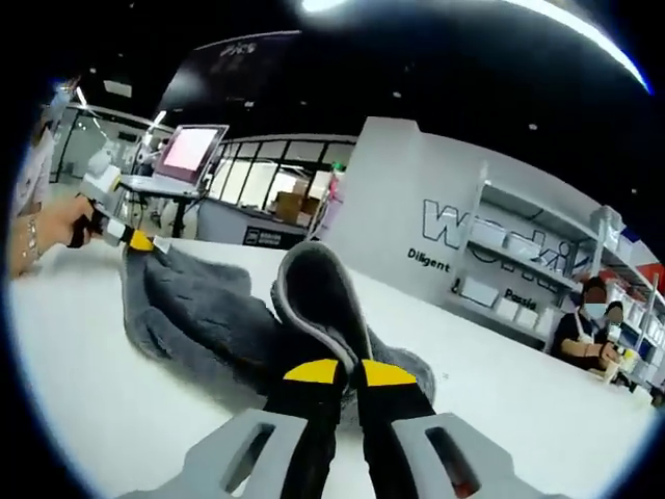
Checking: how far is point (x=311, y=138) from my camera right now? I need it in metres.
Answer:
3.715
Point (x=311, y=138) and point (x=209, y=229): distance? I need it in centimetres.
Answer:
262.3
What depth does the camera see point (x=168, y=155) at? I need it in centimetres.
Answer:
57.6
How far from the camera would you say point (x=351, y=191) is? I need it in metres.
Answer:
2.691
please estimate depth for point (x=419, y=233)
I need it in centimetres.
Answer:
245.0
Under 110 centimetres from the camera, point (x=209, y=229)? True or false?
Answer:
False
